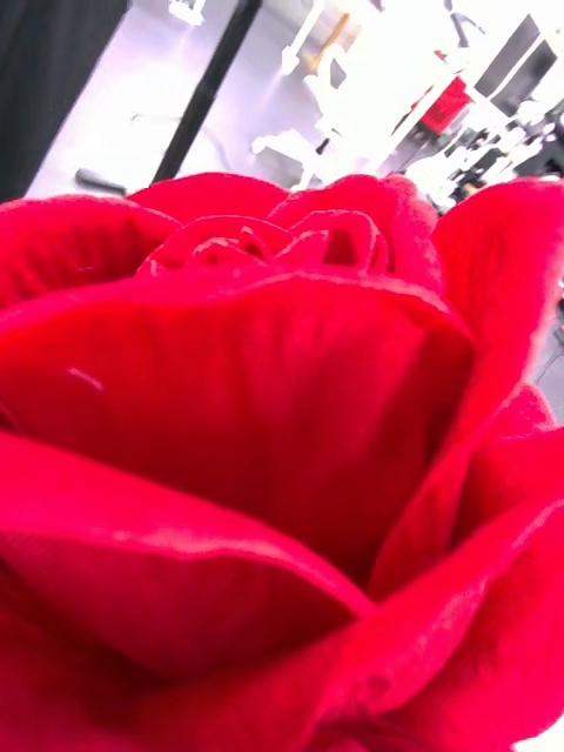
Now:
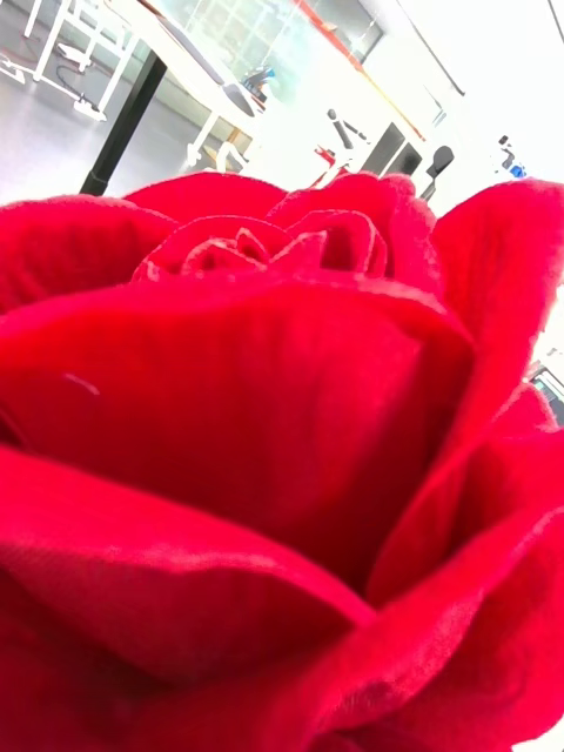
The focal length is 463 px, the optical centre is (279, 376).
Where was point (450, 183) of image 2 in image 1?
out of view
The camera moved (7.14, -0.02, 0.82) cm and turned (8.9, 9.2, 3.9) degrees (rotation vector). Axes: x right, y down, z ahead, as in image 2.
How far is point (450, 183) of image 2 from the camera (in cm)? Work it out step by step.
In image 1: out of view, so can't triangulate
Depth by eye ≈ 210.0 cm
